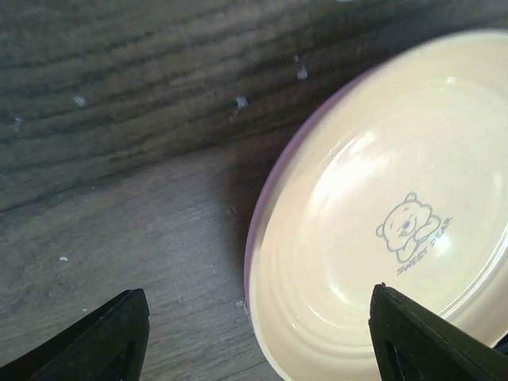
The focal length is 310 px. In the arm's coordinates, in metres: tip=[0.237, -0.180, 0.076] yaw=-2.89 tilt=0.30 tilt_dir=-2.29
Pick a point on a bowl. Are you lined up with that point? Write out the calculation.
Bowl: pixel (386, 190)
Where the gripper would land: (225, 225)
Error right in the image ≈ 0.081 m
Error up in the image ≈ 0.017 m
Image right, in the arm's axes = (cos(yaw), sin(yaw)) = (cos(-2.89), sin(-2.89)) = (-0.969, -0.249)
Image up, in the arm's axes = (-sin(yaw), cos(yaw)) = (0.249, -0.969)
Move = error right × image right + error up × image up = 0.081 × (-0.969, -0.249) + 0.017 × (0.249, -0.969) = (-0.074, -0.037) m
Goal = tip + move = (0.237, -0.180) + (-0.074, -0.037) = (0.163, -0.217) m
Length of the move = √((-0.074)² + (-0.037)²) = 0.083 m
Lined up (within 0.02 m)? 0.083 ≥ 0.02, so no
